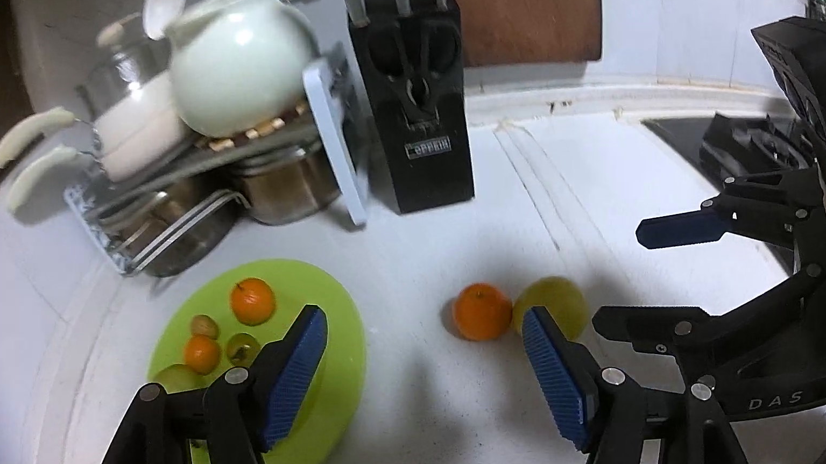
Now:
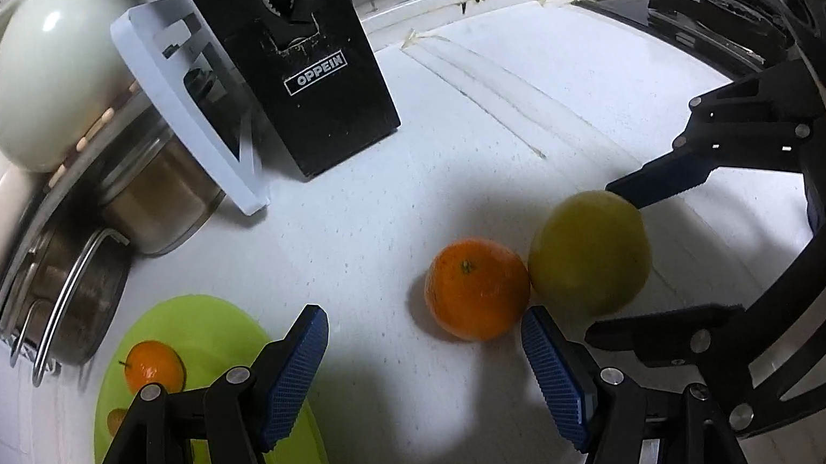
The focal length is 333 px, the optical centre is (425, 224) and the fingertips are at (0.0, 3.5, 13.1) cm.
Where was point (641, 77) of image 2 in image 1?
[664, 206]
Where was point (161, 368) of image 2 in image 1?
[263, 297]
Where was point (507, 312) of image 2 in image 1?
[497, 327]
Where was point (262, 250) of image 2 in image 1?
[353, 250]
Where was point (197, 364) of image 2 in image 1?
[285, 305]
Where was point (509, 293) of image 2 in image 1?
[499, 317]
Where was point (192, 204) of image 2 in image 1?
[309, 201]
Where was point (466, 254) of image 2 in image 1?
[481, 289]
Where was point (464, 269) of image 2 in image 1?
[477, 296]
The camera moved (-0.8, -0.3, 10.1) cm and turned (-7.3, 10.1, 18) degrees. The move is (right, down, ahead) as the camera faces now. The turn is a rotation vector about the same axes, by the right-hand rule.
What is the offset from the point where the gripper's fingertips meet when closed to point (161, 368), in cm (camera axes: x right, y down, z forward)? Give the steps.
Match in image 1: (263, 297)
Lens distortion: too large to triangulate
Estimated depth ≈ 12.8 cm
Right of the camera ≈ -14.7 cm
Down from the camera ≈ 8.0 cm
From the fingertips = (right, down, depth) - fingertips = (-14.7, 8.0, 12.8) - (0.0, 3.5, 13.1) = (-14.7, 4.5, -0.3) cm
Is that point where the fingertips would close? no
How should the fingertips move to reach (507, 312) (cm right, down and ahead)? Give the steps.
Match in image 1: (497, 327)
Lens distortion: too large to triangulate
Estimated depth ≈ 11.7 cm
Right of the camera ≈ 3.1 cm
Down from the camera ≈ 3.3 cm
From the fingertips = (right, down, depth) - fingertips = (3.1, 3.3, 11.7) - (0.0, 3.5, 13.1) = (3.1, -0.2, -1.4) cm
Is that point where the fingertips would close? maybe
